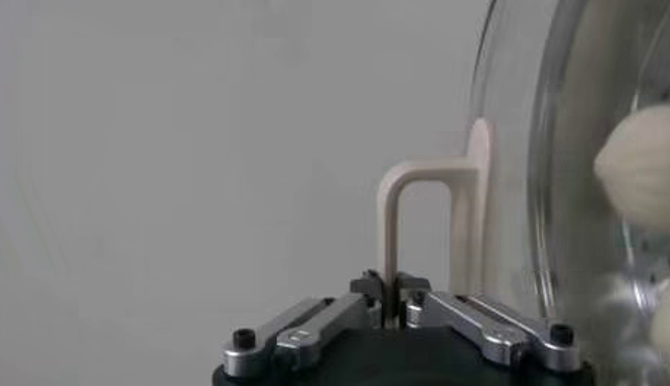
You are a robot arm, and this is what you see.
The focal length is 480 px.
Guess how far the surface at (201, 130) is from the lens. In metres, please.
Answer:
0.533 metres
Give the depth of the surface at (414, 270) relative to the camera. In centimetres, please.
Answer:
54.3 centimetres
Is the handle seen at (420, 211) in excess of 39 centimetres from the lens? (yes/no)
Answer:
yes
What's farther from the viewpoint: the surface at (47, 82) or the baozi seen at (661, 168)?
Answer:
the surface at (47, 82)
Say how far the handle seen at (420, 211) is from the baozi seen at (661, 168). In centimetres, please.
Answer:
29.3 centimetres
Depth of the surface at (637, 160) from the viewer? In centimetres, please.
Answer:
26.7 centimetres
